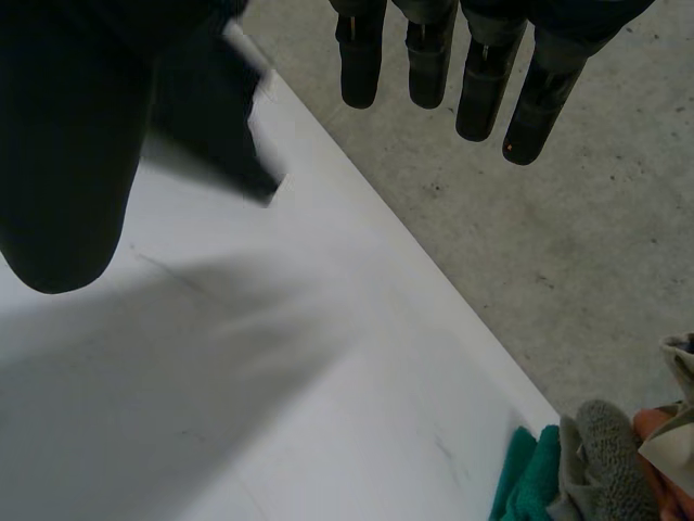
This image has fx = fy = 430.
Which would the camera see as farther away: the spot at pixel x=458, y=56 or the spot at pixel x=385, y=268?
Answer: the spot at pixel x=458, y=56
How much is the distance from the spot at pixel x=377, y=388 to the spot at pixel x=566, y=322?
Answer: 44.3 cm
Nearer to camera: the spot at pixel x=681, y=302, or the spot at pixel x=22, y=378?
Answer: the spot at pixel x=22, y=378
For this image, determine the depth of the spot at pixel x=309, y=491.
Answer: 18.7 cm
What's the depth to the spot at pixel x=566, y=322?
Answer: 61.3 cm
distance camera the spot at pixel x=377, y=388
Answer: 28.6 cm
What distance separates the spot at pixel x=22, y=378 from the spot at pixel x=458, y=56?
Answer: 65.5 cm
